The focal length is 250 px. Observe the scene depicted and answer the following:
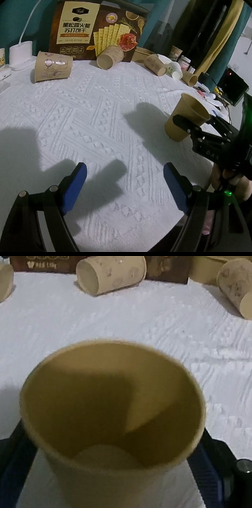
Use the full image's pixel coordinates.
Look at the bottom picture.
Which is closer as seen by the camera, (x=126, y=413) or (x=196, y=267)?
(x=126, y=413)

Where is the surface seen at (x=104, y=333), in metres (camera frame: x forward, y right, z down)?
(0.275, -0.024, -0.054)

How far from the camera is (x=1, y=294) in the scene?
302mm

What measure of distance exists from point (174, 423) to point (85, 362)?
5.1cm

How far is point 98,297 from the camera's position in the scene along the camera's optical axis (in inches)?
13.57

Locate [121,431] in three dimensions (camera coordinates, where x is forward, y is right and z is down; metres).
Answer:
(0.150, -0.003, 0.030)

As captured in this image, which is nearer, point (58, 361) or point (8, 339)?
point (58, 361)

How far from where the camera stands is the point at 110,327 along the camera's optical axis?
285 millimetres

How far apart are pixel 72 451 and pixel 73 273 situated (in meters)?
0.356

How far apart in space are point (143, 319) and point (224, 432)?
0.583ft

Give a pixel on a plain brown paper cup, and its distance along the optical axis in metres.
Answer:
[114, 423], 0.147 metres

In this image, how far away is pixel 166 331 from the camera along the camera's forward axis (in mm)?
289

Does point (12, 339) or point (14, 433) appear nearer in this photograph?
point (14, 433)

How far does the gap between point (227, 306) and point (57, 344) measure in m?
0.270

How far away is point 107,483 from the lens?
0.079 metres

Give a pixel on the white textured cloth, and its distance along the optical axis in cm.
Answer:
[64,320], 28.8 cm

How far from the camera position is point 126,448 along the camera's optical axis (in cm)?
15.5

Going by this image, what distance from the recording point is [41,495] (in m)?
0.136

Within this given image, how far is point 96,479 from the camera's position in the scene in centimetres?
7.7
